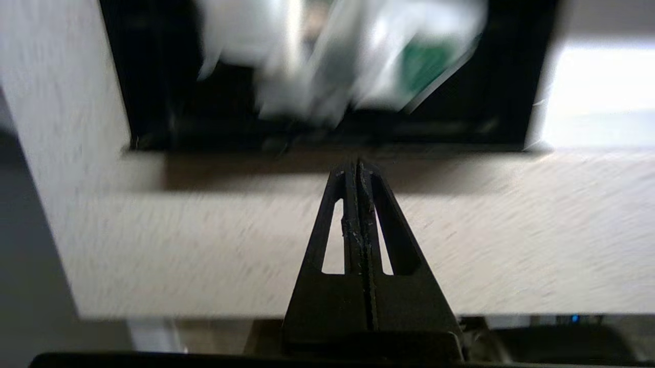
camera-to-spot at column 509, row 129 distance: 18.1 cm
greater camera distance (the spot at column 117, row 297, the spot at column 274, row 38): The spot at column 117, row 297
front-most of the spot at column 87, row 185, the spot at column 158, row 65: The spot at column 158, row 65
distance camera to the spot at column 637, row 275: 24.4 cm
